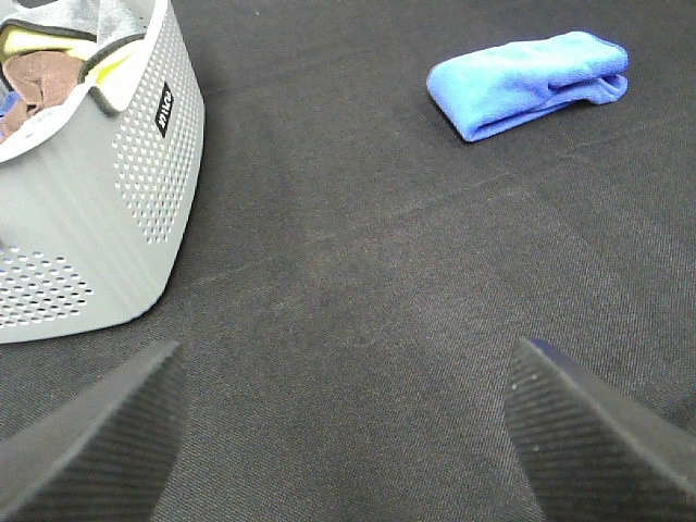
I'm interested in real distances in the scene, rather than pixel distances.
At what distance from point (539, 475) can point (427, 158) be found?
0.452 meters

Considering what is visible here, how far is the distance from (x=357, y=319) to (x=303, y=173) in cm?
18.4

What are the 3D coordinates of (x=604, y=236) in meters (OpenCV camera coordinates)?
(0.215, -0.001, 0.450)

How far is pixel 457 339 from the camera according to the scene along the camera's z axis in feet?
1.326

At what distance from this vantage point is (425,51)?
0.663 meters

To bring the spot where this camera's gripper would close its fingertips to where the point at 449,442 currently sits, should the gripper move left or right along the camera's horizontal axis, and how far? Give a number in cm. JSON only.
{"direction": "right", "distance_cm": 6.8}

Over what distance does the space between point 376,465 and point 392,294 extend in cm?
13.5

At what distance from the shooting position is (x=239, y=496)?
0.348 meters

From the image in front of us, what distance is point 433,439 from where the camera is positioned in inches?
14.07

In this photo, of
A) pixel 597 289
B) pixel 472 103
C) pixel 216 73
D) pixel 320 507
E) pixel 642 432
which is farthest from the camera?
pixel 216 73

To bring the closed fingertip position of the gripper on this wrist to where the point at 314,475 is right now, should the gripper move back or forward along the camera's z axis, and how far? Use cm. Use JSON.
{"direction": "forward", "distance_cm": 23.1}

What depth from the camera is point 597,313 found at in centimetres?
40.5

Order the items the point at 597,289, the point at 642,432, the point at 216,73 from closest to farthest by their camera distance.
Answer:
the point at 642,432 < the point at 597,289 < the point at 216,73

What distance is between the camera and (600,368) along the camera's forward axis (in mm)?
377

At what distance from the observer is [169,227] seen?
0.464 meters

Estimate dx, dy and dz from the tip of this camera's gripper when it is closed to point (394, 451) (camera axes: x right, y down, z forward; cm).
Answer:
(3.2, 11.0, 23.5)

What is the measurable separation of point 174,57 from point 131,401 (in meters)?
0.497

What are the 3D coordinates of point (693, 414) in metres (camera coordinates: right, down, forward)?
(0.224, 0.115, 0.349)

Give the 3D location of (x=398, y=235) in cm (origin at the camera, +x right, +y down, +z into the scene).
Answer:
(4.7, -0.2, 47.7)

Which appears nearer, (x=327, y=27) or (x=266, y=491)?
(x=266, y=491)

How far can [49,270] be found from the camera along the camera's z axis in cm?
37.9

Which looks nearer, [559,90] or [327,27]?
[559,90]

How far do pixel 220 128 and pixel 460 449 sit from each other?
1.399 ft

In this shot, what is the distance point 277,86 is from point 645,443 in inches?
24.61

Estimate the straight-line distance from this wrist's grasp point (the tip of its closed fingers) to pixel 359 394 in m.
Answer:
0.276

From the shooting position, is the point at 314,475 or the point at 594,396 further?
the point at 314,475

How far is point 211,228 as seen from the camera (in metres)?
0.508
